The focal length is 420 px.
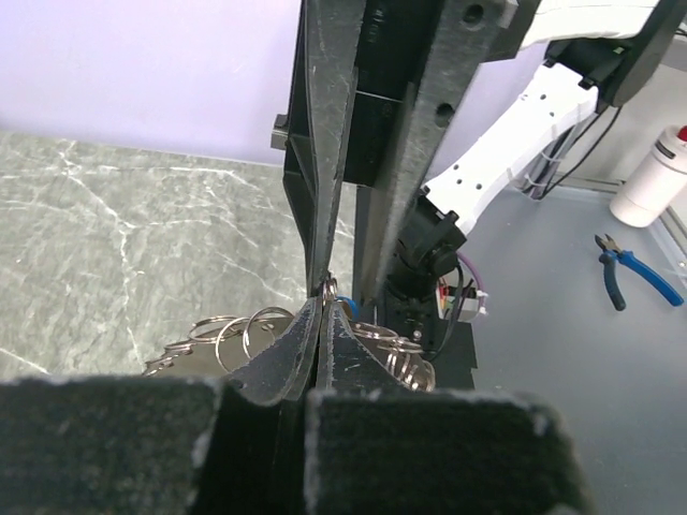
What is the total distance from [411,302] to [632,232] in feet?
1.554

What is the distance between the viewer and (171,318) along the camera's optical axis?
20.04 inches

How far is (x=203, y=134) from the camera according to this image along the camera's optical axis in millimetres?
742

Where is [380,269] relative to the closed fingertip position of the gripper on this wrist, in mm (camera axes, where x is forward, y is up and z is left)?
(13, 14, -21)

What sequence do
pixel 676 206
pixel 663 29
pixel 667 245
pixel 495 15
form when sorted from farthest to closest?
pixel 676 206, pixel 667 245, pixel 663 29, pixel 495 15

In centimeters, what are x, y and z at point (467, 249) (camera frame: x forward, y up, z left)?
(65.0, 1.7, -19.4)

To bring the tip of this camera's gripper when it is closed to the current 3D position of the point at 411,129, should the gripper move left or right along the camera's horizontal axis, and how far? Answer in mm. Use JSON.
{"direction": "right", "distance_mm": 31}

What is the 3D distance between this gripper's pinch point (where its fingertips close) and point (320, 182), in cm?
4.6

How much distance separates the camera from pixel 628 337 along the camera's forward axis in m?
0.578

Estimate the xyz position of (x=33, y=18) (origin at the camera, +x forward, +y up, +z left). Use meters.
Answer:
(0.610, 0.354, 0.451)

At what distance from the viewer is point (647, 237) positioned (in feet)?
2.409

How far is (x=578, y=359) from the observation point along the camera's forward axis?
0.542 meters

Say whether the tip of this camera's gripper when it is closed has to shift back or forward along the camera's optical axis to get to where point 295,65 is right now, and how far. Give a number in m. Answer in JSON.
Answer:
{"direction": "forward", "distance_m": 0.021}

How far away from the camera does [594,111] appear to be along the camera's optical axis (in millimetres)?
435

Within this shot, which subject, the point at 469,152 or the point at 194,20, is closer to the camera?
the point at 469,152

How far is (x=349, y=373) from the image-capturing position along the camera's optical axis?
84 mm

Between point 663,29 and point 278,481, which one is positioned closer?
point 278,481

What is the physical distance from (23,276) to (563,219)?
2.685 ft

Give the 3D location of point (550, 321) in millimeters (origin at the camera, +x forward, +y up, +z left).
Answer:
(578, -85, -288)

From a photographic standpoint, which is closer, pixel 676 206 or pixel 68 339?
pixel 68 339

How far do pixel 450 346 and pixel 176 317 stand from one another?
340mm

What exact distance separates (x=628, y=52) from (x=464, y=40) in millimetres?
356

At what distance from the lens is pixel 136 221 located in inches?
23.79

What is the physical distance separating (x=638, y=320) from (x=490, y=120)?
0.385m

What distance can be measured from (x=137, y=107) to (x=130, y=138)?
0.070 meters

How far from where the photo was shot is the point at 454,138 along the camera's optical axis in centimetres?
74.1

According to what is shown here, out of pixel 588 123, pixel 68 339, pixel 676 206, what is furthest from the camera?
pixel 676 206
